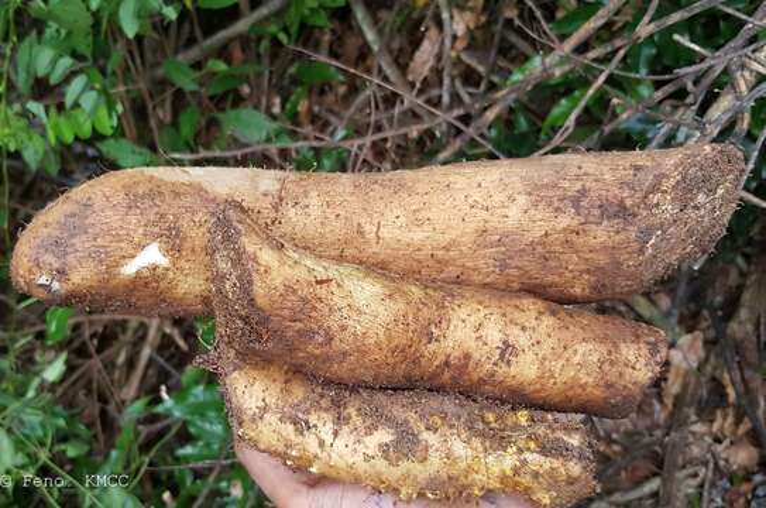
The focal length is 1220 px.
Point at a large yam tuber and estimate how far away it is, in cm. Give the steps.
Pixel: (395, 223)
Edges: (17, 246), (734, 206)
Span in pixels = √((734 - 17)² + (246 - 206)²) = 718 px
Actual span ≈ 33.0 cm
Distance = focal length · actual span / span in pixels = 1220 · 33.0 / 718 = 56.1 cm
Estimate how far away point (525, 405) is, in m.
0.577
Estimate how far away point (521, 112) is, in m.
0.718
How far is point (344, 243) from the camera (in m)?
0.564
